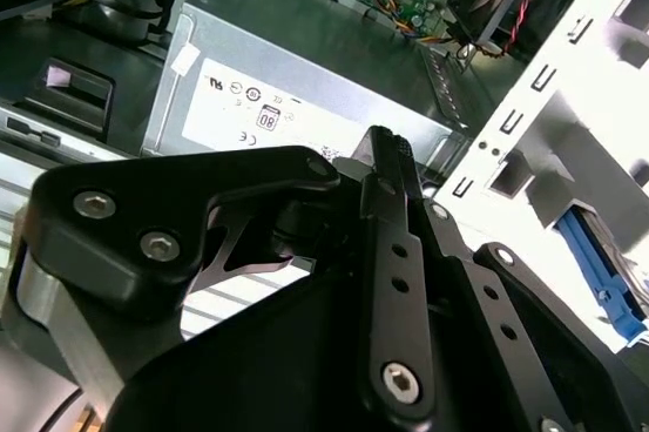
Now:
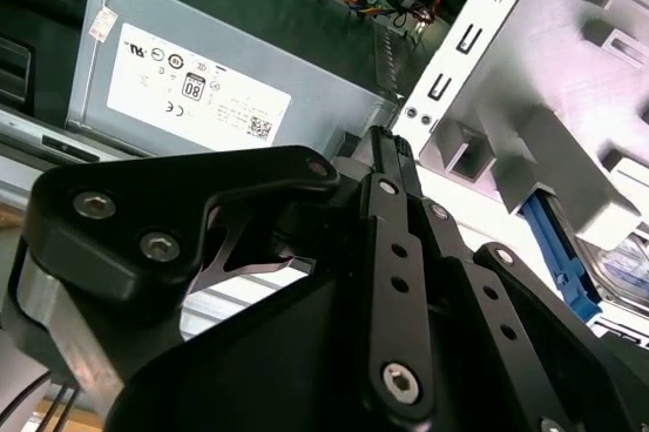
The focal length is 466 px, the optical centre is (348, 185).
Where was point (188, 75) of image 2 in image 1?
[264, 107]
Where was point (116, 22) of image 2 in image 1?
[198, 57]
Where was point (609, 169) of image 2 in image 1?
[642, 185]
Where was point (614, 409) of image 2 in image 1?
on the gripper
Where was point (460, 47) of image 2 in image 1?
[534, 85]
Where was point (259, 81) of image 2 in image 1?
[333, 113]
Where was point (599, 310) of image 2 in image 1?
[644, 327]
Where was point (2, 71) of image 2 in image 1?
[83, 102]
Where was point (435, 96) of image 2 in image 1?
[507, 130]
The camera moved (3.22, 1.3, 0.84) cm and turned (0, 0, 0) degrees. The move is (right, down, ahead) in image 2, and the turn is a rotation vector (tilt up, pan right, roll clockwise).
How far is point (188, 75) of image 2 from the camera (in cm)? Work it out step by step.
Same point in image 1: (264, 107)
Lens distortion: small
Corrected for the turn = (264, 107) rotated by (0, 0, 0) degrees = (264, 107)
Shift in x = 264 - 188 = 76 px
Pixels from centre = 264 - 348 = -84 px
Depth = (focal length * move right - pixels from centre * move ahead) / shift = (466 * 3.22 - (-84) * 0.84) / 76 = (1500.52 - (-70.56)) / 76 = 1571.08 / 76 = 20.7 cm
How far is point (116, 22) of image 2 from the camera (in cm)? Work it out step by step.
Same point in image 1: (198, 57)
Lens distortion: small
Corrected for the turn = (198, 57) rotated by (0, 0, 0) degrees = (198, 57)
Shift in x = 198 - 116 = 82 px
Pixels from centre = 198 - 348 = -150 px
Depth = (focal length * move right - pixels from centre * move ahead) / shift = (466 * 3.22 - (-150) * 0.84) / 82 = (1500.52 - (-126)) / 82 = 1626.52 / 82 = 19.8 cm
